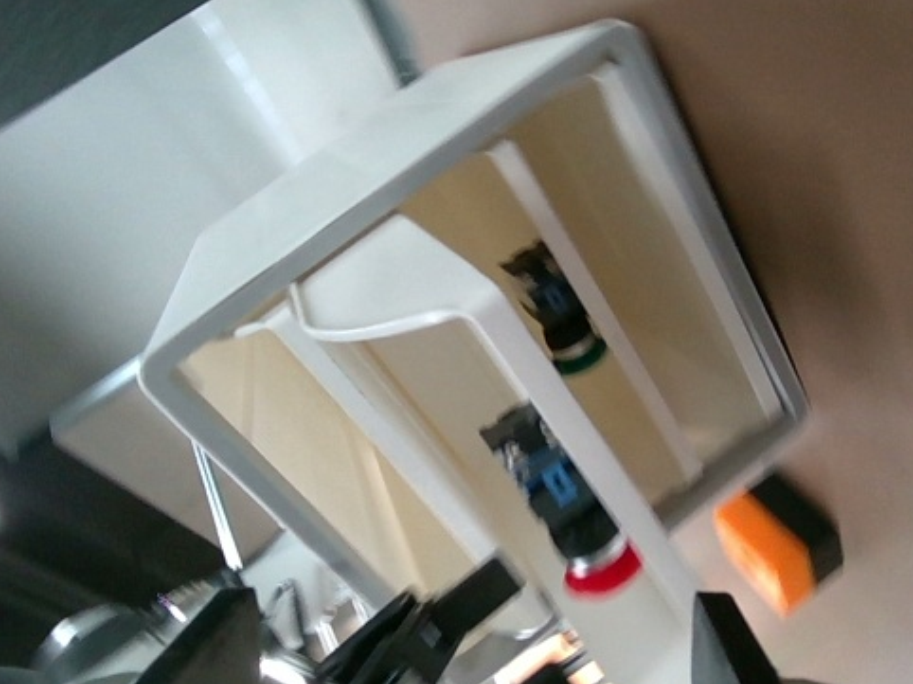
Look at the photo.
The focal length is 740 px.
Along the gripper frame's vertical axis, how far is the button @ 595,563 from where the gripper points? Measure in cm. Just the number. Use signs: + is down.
+3.7
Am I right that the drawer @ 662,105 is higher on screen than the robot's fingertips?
yes
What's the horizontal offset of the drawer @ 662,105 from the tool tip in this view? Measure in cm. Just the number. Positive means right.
+8.2
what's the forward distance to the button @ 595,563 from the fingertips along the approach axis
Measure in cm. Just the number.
13.7
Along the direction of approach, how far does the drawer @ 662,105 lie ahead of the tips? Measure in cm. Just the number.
22.7
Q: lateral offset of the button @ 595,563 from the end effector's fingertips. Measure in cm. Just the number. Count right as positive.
+4.1
